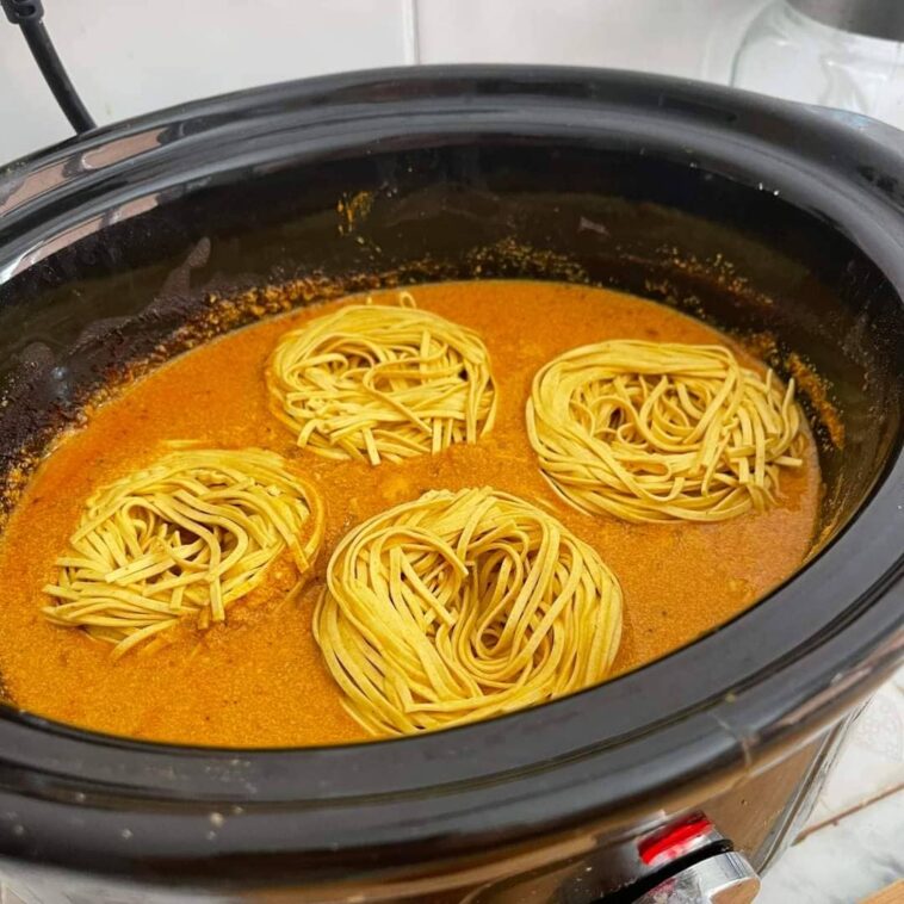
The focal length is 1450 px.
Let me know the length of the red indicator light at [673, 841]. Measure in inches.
Around 0.6 inches.
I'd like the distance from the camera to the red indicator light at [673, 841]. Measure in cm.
Around 30.6 centimetres.
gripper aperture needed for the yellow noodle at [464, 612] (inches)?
Around 3.3 inches.
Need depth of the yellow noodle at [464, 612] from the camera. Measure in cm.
Around 40.4 centimetres.
